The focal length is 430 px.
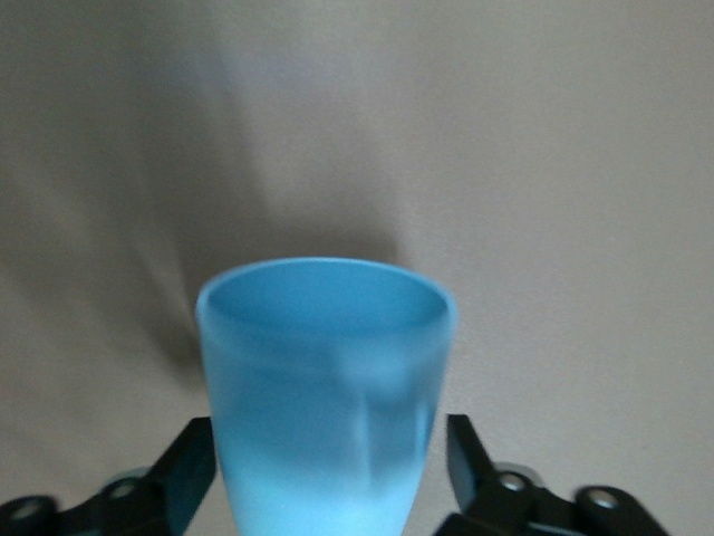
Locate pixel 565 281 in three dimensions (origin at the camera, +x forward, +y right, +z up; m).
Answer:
(0.190, 0.091, -0.005)

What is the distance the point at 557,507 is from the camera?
0.339 feet

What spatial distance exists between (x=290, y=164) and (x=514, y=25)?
0.338ft

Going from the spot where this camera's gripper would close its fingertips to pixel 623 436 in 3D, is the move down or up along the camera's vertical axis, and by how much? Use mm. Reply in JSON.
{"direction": "down", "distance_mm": 22}

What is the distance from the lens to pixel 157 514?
9.5cm

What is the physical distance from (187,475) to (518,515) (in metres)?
0.092

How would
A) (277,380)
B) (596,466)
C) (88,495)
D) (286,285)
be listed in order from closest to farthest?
1. (277,380)
2. (286,285)
3. (88,495)
4. (596,466)

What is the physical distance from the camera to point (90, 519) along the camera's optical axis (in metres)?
0.100

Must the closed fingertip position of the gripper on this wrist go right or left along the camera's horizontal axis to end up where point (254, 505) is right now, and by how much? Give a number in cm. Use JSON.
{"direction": "left", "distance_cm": 1.9}

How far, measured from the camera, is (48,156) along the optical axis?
0.155 m

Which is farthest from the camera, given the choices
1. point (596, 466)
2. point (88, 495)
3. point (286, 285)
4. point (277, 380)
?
point (596, 466)

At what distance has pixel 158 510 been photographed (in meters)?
0.101

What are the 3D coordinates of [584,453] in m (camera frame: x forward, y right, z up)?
(0.208, 0.109, -0.090)

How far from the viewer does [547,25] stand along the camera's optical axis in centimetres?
16.8

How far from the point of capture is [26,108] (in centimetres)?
15.1

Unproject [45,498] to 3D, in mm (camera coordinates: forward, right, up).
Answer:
(104, -76, -55)

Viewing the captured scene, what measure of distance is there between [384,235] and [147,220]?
9.2cm

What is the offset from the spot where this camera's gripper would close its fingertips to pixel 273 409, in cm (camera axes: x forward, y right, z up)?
(-5.3, -1.1, 2.4)

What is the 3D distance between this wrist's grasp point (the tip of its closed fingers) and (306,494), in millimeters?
47

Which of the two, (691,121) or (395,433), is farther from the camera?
(691,121)

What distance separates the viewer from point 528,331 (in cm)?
19.3

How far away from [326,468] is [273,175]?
0.106 metres

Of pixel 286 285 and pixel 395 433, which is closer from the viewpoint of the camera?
pixel 395 433

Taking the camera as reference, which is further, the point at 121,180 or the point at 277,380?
the point at 121,180

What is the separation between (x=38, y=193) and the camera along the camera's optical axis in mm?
157

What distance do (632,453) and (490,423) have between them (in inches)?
3.11

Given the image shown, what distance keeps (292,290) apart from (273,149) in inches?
2.16
